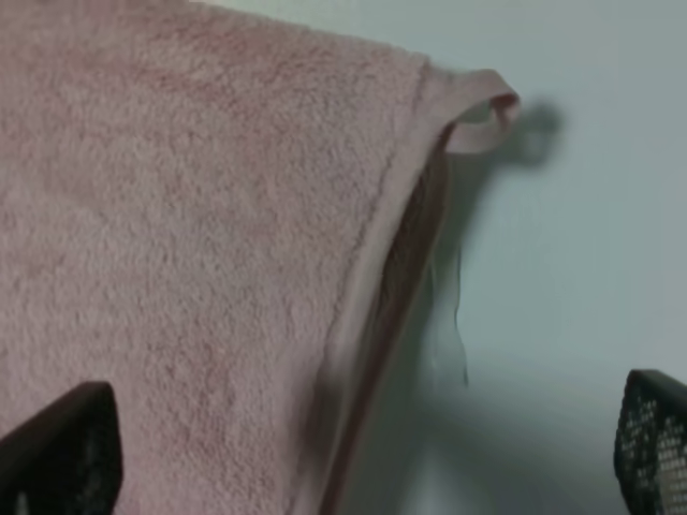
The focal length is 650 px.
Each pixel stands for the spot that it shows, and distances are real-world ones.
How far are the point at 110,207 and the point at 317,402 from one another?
0.250ft

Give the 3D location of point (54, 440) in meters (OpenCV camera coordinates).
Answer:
(-0.039, 0.024, 0.089)

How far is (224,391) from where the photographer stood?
17.3 centimetres

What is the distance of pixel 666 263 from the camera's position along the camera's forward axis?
174mm

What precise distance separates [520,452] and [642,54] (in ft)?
0.366

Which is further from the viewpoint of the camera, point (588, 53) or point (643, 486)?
point (588, 53)

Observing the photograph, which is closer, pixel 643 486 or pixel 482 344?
pixel 643 486

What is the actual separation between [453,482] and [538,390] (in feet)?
0.117

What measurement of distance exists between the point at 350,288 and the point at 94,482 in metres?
0.076

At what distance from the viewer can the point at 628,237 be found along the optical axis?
175mm

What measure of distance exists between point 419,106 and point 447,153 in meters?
0.028

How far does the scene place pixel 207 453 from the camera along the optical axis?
170 millimetres

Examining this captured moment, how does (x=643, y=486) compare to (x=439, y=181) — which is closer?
(x=643, y=486)

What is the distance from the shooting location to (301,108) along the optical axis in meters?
0.162

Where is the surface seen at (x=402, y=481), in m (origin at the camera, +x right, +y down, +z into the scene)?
(0.016, 0.063, 0.188)

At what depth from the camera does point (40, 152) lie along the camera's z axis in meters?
0.180

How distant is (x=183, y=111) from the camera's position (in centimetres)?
16.9

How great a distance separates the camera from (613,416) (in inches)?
7.02

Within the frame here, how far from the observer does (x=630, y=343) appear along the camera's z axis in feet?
0.579

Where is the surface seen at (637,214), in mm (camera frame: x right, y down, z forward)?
(77, -12, 174)

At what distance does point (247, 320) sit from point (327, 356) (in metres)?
0.024
